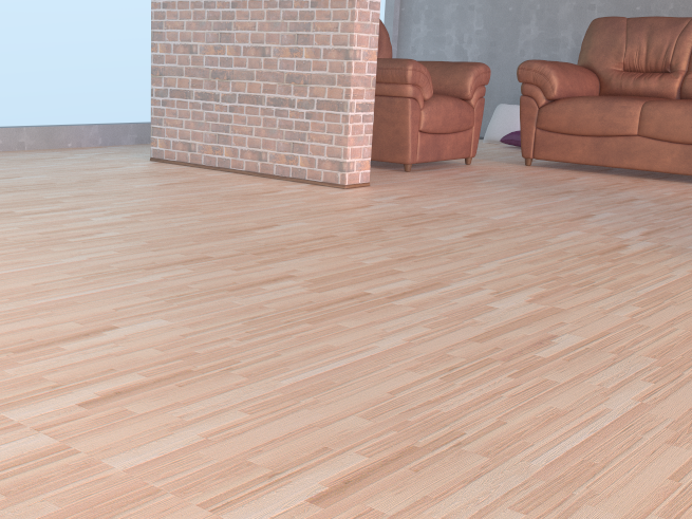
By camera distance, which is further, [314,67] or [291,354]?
[314,67]

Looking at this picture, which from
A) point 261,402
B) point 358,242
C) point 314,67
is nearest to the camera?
point 261,402

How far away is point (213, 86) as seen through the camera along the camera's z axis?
16.5 feet

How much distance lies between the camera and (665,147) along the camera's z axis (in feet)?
18.2

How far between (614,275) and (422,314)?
2.83ft

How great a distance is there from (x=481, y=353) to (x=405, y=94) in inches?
135

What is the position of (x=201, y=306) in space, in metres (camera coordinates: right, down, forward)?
(-0.36, 0.11, 2.29)

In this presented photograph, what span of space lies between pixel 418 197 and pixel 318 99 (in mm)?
703

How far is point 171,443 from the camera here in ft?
4.78

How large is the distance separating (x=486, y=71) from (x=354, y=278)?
3.55m

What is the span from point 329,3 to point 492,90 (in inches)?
151

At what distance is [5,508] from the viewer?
1209mm

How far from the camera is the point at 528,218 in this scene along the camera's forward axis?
396 centimetres

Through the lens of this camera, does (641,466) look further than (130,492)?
Yes

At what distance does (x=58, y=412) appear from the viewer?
1553mm

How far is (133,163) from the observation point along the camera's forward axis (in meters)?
5.23

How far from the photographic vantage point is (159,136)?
5.33 meters

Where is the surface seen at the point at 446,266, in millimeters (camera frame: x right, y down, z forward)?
(306, 24, 2908)

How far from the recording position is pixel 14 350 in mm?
1864

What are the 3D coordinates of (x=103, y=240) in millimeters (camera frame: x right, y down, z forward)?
(-796, -63, 3030)

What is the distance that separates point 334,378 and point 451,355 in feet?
1.04

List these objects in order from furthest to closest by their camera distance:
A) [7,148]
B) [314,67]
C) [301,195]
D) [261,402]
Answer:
1. [7,148]
2. [314,67]
3. [301,195]
4. [261,402]

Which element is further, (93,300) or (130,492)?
(93,300)
